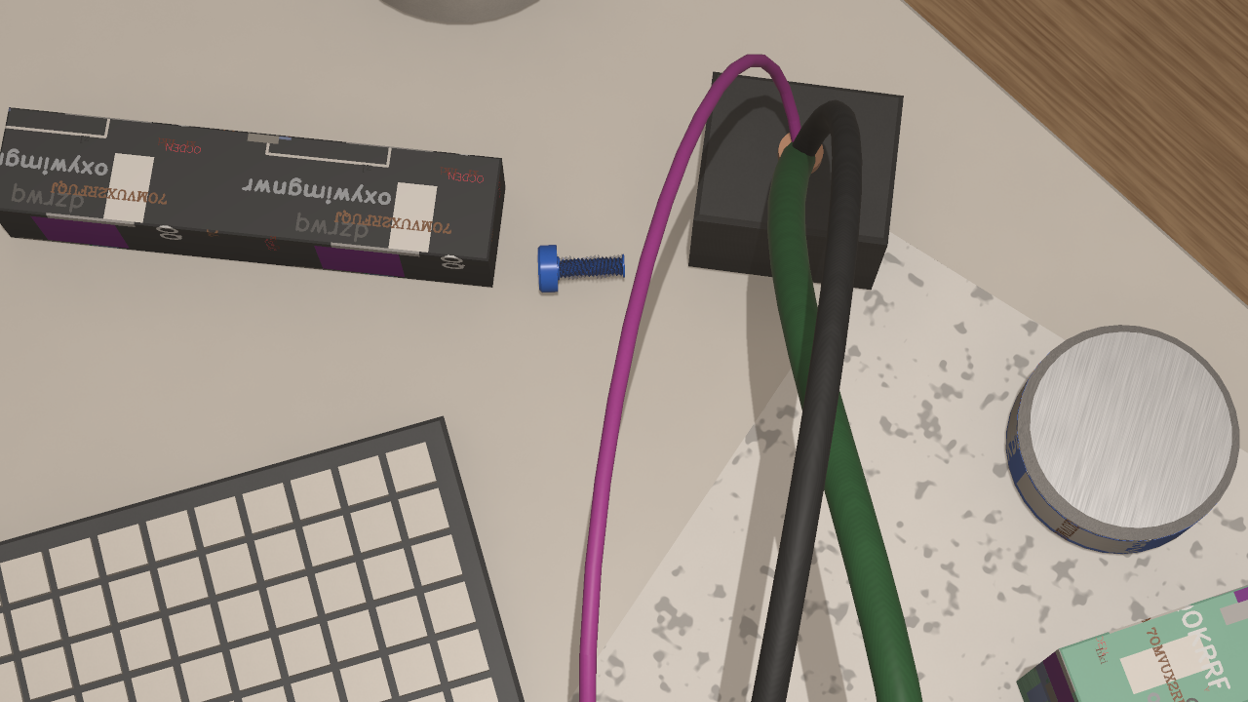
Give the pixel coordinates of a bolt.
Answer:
(573, 267)

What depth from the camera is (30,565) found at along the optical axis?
858mm

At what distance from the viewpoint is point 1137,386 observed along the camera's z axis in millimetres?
861

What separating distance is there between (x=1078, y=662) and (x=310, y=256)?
337 mm

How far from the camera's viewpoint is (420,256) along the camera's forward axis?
879mm

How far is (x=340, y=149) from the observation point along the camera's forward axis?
2.908 feet

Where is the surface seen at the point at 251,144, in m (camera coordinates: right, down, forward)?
(-0.147, -0.081, 0.887)

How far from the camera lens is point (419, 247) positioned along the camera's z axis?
0.875 metres

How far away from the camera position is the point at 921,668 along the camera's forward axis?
86.6 centimetres

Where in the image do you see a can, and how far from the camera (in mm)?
[1122, 439], 856 mm

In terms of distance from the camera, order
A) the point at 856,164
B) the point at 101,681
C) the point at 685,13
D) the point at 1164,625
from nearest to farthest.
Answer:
1. the point at 856,164
2. the point at 1164,625
3. the point at 101,681
4. the point at 685,13

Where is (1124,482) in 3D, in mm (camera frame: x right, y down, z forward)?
(189, 50, 851)

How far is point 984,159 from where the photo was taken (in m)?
0.925

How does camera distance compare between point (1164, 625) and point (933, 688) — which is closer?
point (1164, 625)

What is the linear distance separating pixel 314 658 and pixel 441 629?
0.049 metres

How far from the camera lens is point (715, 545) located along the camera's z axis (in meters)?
0.879

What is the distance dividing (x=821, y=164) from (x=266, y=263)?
0.228 m

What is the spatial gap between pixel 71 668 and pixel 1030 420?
375mm
